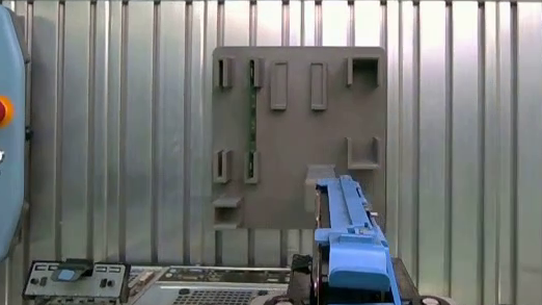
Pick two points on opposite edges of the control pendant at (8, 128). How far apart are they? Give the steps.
Real span ≈ 27.4 cm
Endpoints: (8, 9), (8, 251)
Span in pixels = 251 - 9 = 242 px
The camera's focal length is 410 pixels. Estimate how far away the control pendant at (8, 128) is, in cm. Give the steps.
Distance from the camera = focal length × real span / span in pixels = 410 × 27.4 / 242 = 46.4 cm
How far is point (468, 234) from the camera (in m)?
0.496
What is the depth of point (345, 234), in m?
0.137
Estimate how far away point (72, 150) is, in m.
0.500
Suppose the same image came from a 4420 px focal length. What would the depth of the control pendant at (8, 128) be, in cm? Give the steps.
Distance from the camera = focal length × real span / span in pixels = 4420 × 27.4 / 242 = 500.4 cm
